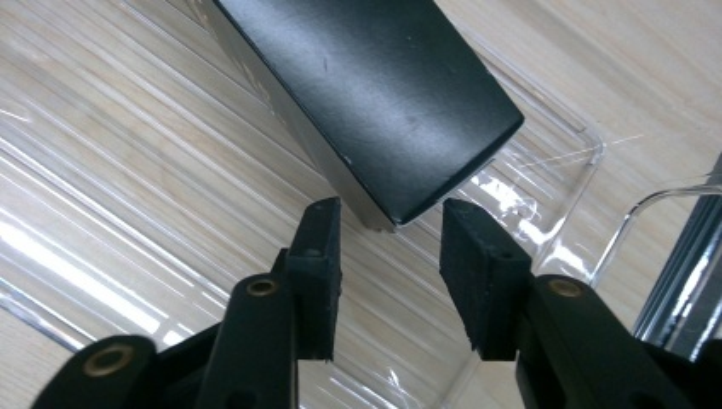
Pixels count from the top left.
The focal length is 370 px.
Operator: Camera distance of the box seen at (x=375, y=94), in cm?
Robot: 10 cm
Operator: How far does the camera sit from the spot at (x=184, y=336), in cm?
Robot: 14 cm
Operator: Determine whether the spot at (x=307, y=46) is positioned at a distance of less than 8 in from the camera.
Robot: yep
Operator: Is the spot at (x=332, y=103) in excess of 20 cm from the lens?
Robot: nope
